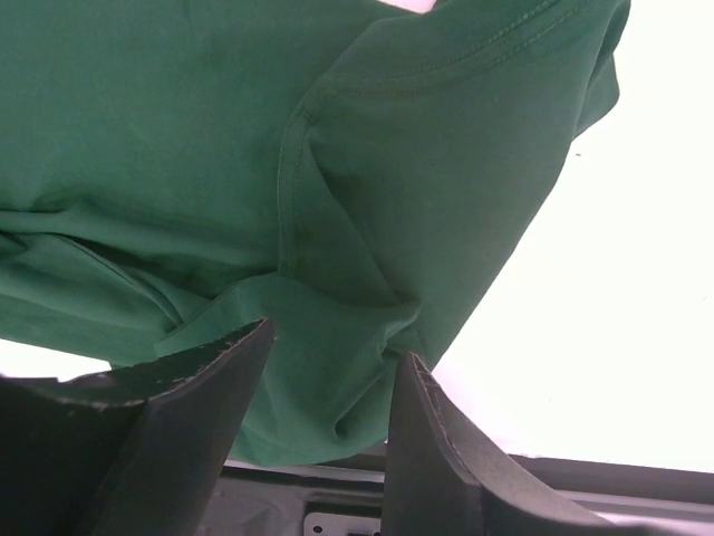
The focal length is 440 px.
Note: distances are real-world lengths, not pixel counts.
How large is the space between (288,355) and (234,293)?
0.045m

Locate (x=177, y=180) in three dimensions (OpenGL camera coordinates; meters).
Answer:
(-0.097, 0.050, -0.233)

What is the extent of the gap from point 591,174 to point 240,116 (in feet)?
0.603

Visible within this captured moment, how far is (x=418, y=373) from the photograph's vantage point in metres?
0.124

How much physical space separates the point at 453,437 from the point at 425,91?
15.2 centimetres

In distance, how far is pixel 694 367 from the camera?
26.6 centimetres

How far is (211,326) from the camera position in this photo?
23.6 cm

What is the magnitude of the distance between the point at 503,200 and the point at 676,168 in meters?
0.097

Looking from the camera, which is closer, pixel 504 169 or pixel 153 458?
pixel 153 458

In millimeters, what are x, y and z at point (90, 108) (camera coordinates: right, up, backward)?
(-134, 83, -216)

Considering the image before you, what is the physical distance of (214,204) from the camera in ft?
0.779

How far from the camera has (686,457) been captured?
0.289m

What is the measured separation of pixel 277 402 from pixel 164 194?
5.03 inches

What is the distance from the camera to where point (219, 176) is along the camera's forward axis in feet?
0.757

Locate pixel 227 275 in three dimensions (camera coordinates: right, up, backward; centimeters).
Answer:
(-7.3, -0.1, -24.3)

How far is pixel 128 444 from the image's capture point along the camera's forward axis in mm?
69

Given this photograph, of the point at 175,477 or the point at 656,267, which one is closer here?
the point at 175,477

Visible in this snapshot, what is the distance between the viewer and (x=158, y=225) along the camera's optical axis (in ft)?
0.792

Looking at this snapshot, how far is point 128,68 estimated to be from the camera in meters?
0.203

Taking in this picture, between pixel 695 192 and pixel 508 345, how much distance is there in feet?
0.420

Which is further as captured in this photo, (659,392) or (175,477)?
(659,392)
